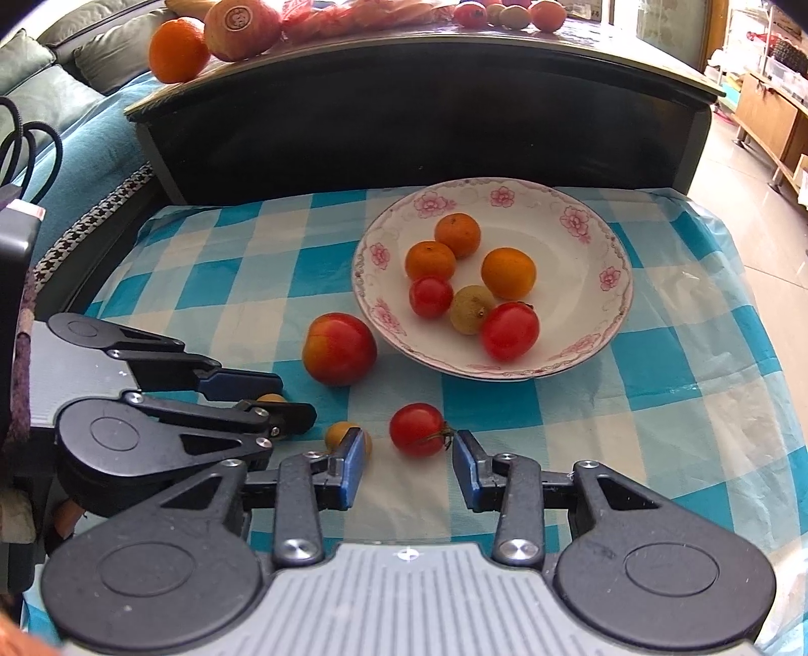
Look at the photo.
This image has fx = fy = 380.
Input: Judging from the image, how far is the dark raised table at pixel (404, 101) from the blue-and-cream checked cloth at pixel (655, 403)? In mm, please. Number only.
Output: 290
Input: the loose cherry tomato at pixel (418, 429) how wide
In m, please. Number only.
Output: 0.028
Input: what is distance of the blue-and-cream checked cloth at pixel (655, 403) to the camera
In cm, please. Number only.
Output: 18.5
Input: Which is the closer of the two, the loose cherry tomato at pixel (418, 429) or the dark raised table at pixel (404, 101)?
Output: loose cherry tomato
